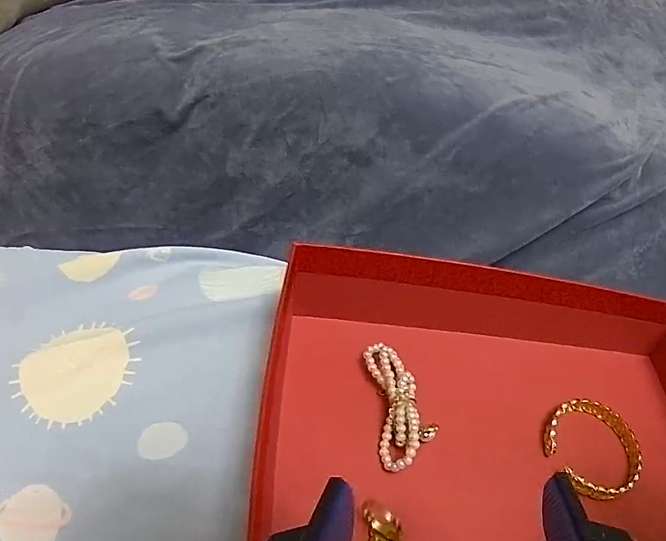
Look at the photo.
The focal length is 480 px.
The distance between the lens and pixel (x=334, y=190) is 27.1 inches.
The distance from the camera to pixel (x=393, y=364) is 9.3 inches.
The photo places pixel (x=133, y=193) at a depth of 28.1 inches.
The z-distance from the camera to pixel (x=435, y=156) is 25.9 inches.
